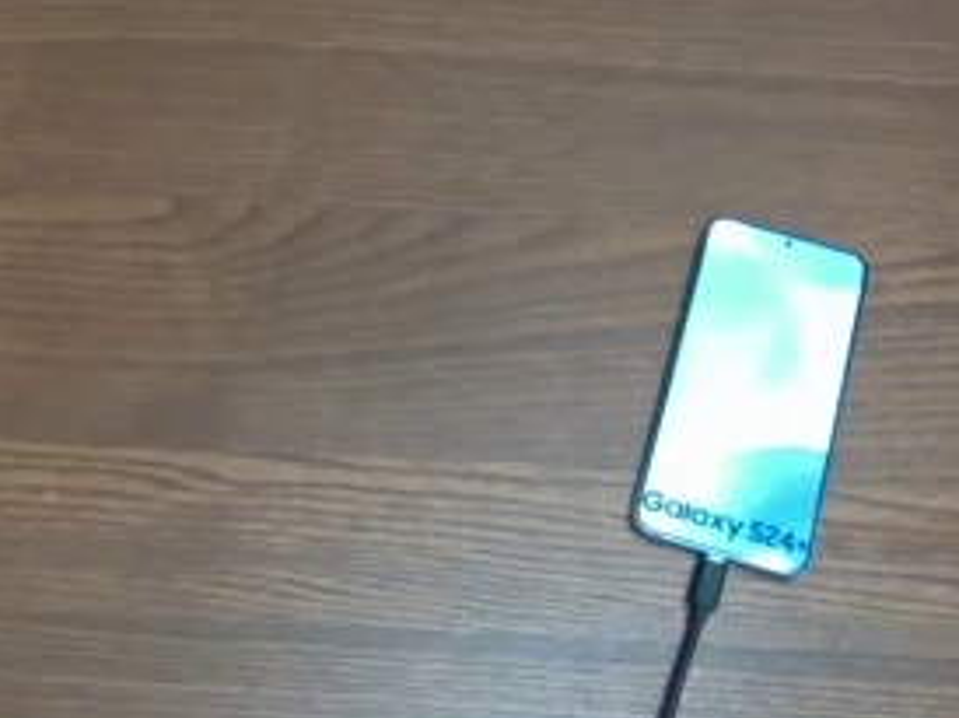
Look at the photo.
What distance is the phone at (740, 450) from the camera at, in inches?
It's about 19.0 inches away.

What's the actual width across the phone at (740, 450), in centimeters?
7.5 centimeters or so.

